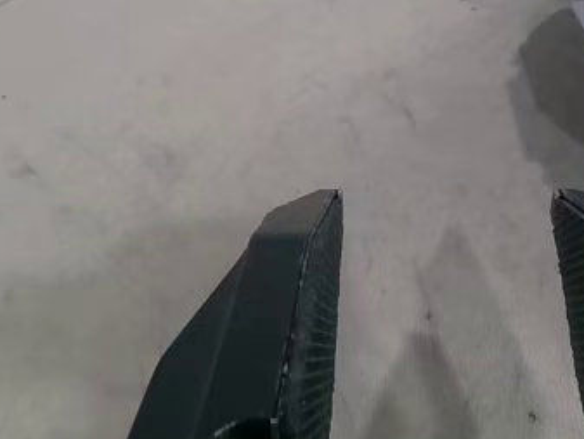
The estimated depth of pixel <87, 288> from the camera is 0.169 m.
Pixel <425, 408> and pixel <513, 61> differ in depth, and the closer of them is pixel <425, 408>.
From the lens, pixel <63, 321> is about 0.164 m away.
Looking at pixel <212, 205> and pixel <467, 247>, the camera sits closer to pixel <467, 247>.
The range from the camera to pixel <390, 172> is 0.171 m.
